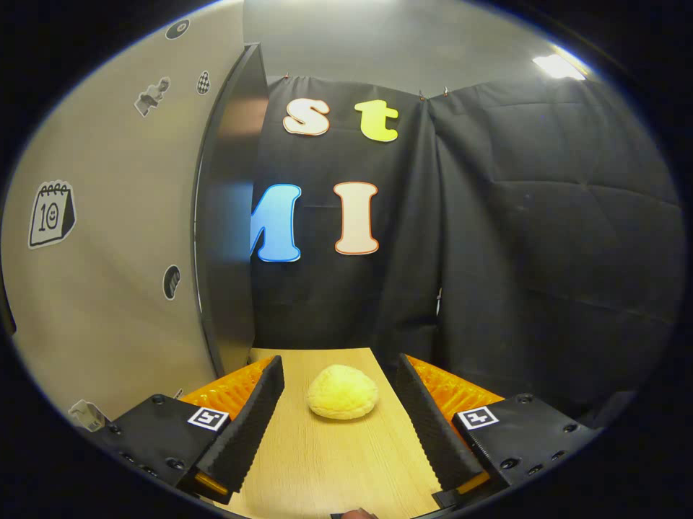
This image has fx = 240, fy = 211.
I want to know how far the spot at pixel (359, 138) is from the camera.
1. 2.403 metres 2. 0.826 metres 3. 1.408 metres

2

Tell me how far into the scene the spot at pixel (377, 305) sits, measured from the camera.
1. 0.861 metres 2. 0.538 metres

1

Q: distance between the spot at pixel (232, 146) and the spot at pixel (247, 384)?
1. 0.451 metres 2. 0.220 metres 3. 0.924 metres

1

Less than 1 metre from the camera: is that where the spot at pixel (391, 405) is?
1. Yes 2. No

1

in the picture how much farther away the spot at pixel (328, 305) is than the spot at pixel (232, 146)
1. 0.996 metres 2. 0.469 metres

2

